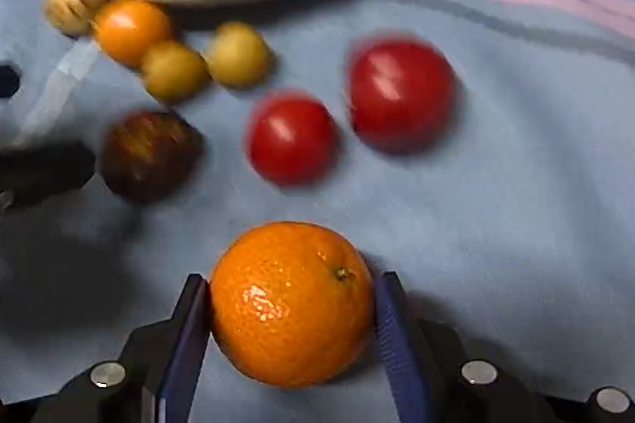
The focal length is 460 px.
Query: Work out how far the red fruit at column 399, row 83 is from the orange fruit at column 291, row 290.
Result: About 73 millimetres
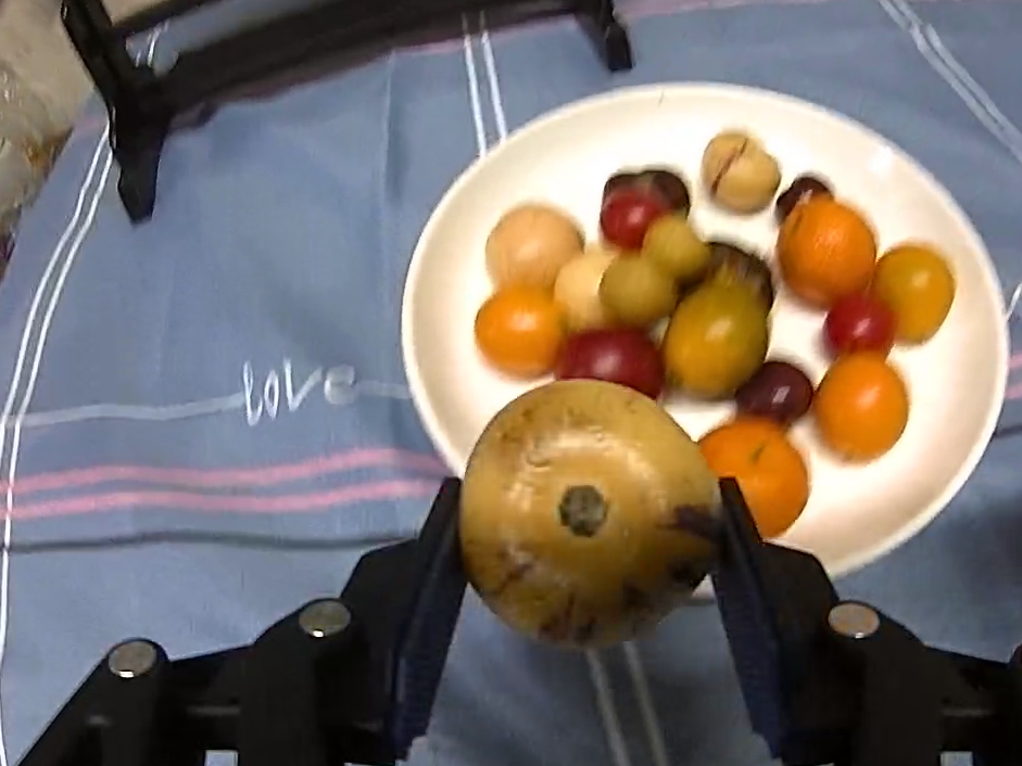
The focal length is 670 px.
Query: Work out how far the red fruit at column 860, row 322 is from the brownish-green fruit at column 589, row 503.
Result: About 187 millimetres
